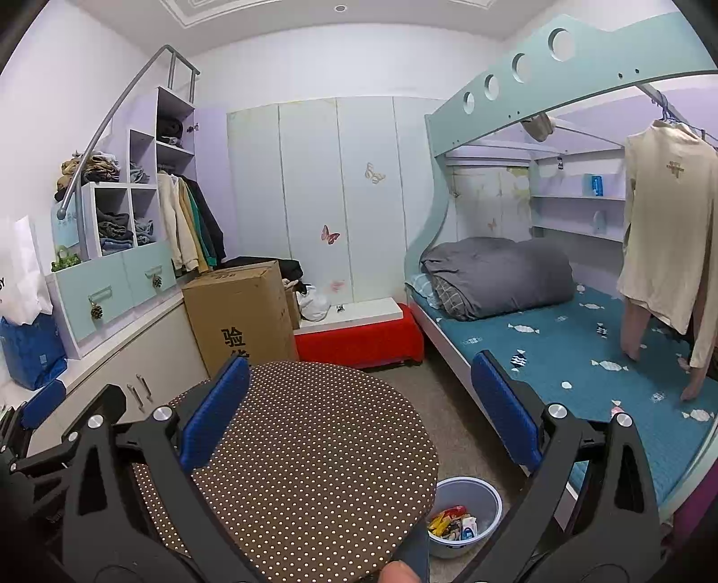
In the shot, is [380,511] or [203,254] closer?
[380,511]

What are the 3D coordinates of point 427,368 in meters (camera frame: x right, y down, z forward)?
(0.437, 0.595, 1.696)

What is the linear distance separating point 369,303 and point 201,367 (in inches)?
46.35

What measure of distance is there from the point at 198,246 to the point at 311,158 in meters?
0.926

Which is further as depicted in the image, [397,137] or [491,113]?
[397,137]

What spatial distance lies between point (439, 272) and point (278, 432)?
1.345 m

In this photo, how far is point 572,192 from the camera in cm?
143.9

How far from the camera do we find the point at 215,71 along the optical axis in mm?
1454

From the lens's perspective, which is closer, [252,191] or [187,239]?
[187,239]

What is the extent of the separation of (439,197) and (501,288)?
831 millimetres

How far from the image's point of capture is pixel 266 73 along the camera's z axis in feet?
5.006

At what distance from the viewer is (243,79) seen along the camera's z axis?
151.3 centimetres

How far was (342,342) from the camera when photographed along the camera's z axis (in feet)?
5.360

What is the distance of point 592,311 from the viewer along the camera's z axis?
44.82 inches

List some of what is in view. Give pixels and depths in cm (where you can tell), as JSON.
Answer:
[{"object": "cardboard box", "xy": [242, 314], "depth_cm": 117.4}, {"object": "red bench", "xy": [359, 340], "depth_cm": 164.4}, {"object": "small grey-blue trash bin", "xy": [466, 515]}, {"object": "brown polka-dot round table", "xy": [313, 448], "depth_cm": 37.9}, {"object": "bunk bed", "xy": [560, 350], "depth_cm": 91.9}, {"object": "grey duvet", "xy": [498, 276], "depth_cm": 134.2}]

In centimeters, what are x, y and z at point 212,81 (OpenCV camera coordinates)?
(-112.3, -147.5, 147.6)

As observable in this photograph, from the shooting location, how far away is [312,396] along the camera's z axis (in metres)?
0.520

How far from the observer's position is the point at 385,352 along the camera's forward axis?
5.538ft
